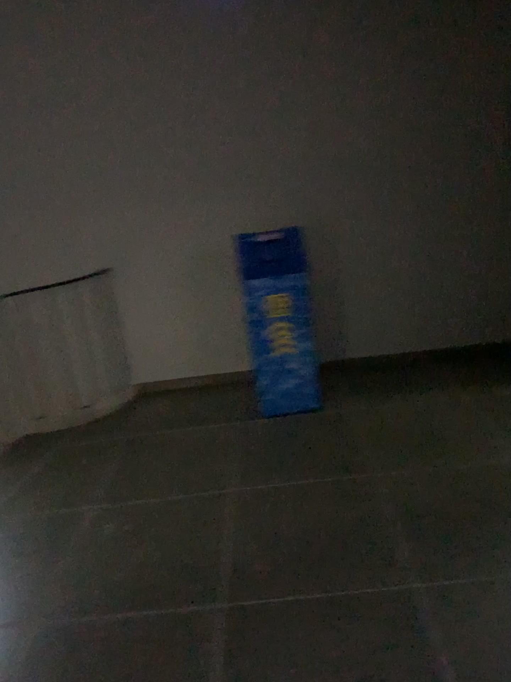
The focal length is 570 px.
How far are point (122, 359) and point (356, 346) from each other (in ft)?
5.40

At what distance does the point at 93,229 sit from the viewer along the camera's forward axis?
12.3ft

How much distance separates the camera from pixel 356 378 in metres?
3.75

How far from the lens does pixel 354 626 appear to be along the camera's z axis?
1788 mm

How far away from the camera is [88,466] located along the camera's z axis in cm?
307

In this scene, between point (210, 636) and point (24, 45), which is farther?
point (24, 45)

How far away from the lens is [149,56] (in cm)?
344

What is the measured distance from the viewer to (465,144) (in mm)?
3576

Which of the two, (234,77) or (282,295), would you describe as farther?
(234,77)

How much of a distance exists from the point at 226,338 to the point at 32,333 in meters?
1.36

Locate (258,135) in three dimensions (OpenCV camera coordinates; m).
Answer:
(0.02, -1.24, 3.57)

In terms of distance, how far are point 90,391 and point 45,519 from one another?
4.94 ft

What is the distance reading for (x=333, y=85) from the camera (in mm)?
3484

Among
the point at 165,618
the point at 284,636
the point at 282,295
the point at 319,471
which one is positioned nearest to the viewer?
the point at 284,636

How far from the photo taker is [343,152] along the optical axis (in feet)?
11.8

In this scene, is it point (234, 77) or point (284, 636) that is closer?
point (284, 636)

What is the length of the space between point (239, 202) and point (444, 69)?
4.87ft

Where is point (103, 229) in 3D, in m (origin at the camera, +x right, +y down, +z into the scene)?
(-0.99, -0.69, 3.74)

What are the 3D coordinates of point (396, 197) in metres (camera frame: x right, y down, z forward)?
(0.92, -0.88, 3.67)

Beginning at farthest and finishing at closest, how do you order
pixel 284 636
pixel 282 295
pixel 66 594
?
pixel 282 295, pixel 66 594, pixel 284 636

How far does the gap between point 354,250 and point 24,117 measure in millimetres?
2258

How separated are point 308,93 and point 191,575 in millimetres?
2810

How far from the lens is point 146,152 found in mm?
3602
